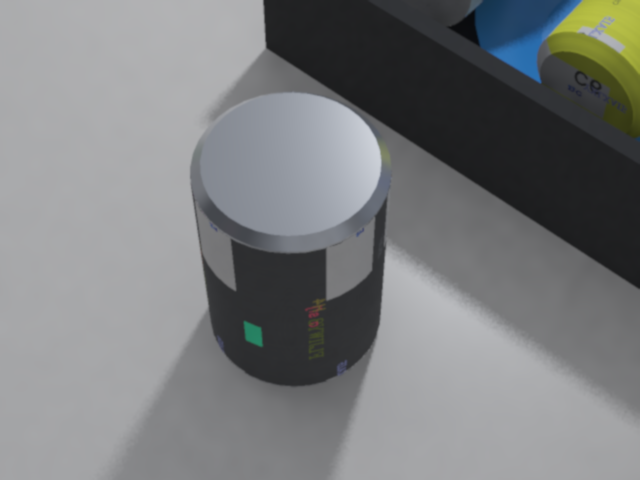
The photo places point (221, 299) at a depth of 48.2 centimetres.
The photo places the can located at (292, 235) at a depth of 43.0 centimetres.
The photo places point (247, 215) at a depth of 43.5 centimetres.
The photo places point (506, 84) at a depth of 51.6 centimetres.
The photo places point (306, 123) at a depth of 45.9 centimetres.
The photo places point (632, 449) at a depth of 50.4 centimetres.
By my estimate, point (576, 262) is 55.5 centimetres from the camera.
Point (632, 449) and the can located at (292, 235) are 17.9 centimetres apart.
